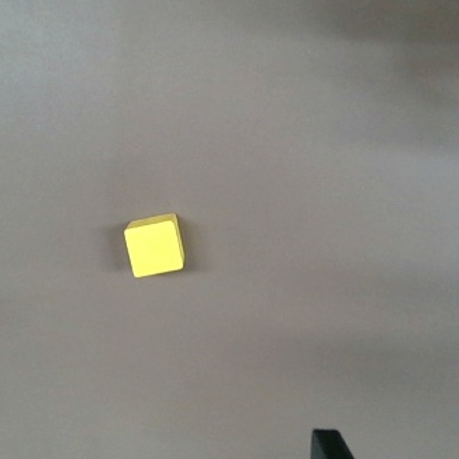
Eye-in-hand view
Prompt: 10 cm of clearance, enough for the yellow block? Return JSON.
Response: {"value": true}

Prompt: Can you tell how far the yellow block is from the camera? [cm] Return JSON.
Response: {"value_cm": 52.6}

